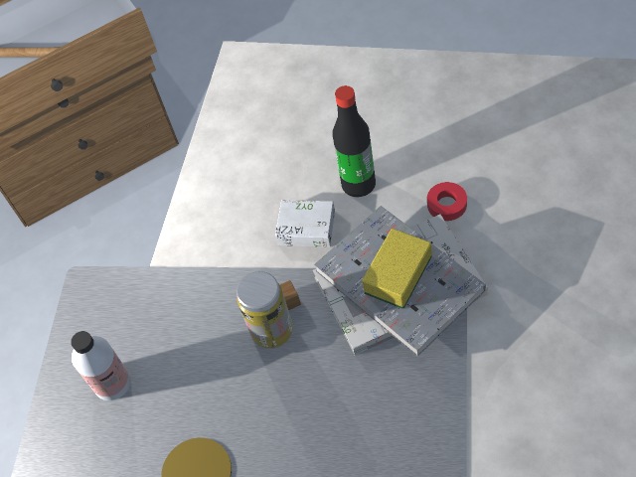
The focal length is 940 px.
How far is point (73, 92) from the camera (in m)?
2.278
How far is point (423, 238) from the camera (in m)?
1.495
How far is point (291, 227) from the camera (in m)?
1.561
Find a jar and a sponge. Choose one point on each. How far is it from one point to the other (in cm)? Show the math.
Jar: at (264, 309), depth ≈ 137.1 cm
Sponge: at (397, 268), depth ≈ 142.5 cm
Offset across the image ≈ 20.5 cm
Depth offset = 142.5 - 137.1 = 5.4 cm
Distance = √(offset across the image² + depth offset²) = √(20.5² + 5.4²) = 21.2 cm
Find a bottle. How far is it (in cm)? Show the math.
Location: (99, 366)
Edges: (83, 376), (115, 352)
Apparent span = √((115 - 83)² + (376 - 352)²) = 40 px
True span ≈ 5.7 cm
Depth = focal length · true span / apparent span = 940 · 5.7 / 40 = 133.9 cm
